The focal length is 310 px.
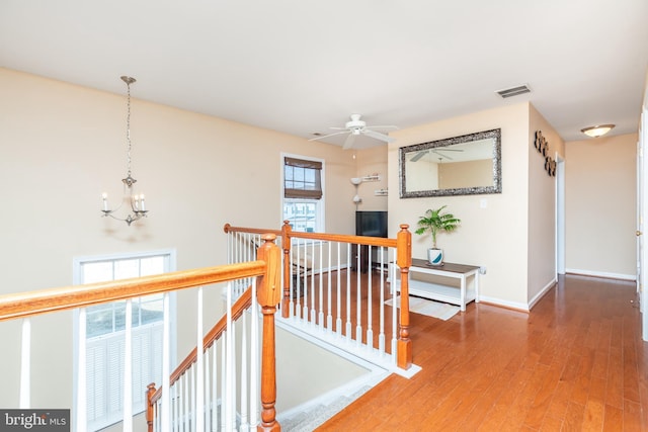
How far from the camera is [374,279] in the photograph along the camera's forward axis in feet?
16.5

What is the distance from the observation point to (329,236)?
2645 millimetres

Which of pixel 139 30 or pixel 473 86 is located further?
pixel 473 86

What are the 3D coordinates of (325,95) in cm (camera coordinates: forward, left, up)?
(337, -2, 132)

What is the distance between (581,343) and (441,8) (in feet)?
9.77

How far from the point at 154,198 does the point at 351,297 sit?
275 cm

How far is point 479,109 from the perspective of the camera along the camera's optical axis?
3.79m

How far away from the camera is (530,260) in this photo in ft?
11.8

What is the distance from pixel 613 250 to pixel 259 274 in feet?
20.6

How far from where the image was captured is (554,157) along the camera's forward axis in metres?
4.66

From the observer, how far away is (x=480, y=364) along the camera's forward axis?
2.39m

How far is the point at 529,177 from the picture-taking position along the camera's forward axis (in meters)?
3.56

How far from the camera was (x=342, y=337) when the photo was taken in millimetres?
2664

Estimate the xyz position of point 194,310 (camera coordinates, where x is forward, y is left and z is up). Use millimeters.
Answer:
(3855, 1615, -1178)

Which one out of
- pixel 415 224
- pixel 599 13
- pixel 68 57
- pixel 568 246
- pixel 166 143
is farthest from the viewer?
pixel 568 246

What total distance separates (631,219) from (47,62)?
7681mm

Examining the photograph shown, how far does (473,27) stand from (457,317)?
2.77m

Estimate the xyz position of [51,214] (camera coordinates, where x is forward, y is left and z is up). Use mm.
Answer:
(2941, 2605, 10)

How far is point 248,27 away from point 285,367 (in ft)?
10.2

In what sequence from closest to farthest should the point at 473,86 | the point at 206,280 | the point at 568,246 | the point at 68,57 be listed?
1. the point at 206,280
2. the point at 68,57
3. the point at 473,86
4. the point at 568,246

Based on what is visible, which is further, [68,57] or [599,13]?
[68,57]

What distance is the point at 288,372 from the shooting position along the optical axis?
319 centimetres
